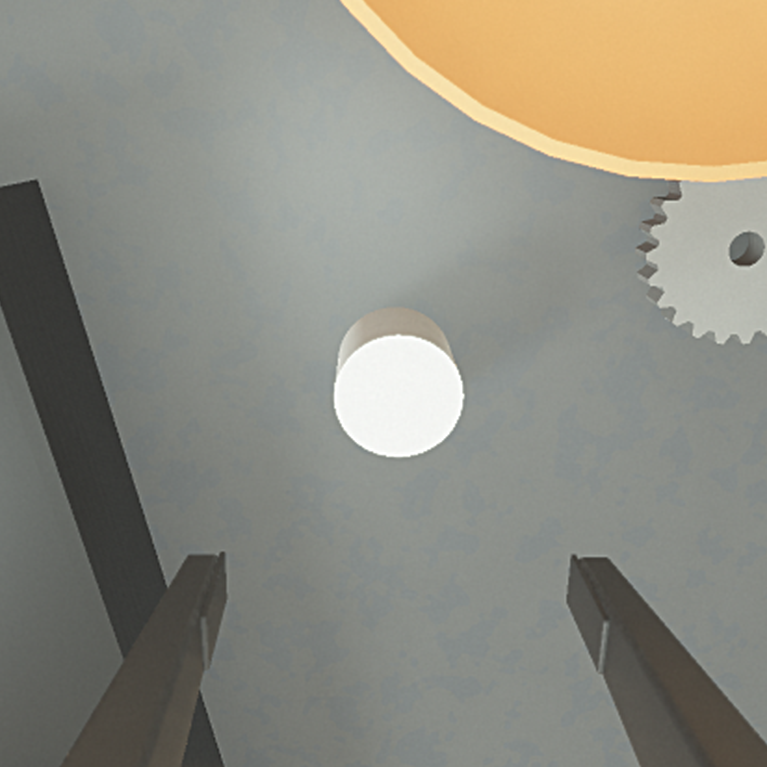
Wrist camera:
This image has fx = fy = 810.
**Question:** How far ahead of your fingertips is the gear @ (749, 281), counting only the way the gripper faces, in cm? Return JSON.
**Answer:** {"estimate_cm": 7.5}

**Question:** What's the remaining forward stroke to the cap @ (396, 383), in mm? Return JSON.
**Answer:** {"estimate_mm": 55}

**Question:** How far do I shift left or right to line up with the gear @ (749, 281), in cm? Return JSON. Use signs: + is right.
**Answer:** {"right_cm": 9.8}

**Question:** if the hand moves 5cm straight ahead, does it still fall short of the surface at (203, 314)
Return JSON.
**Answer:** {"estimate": true}

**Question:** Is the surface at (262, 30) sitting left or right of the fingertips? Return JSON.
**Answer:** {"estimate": "left"}

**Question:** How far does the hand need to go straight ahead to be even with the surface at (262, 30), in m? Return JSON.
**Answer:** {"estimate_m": 0.087}

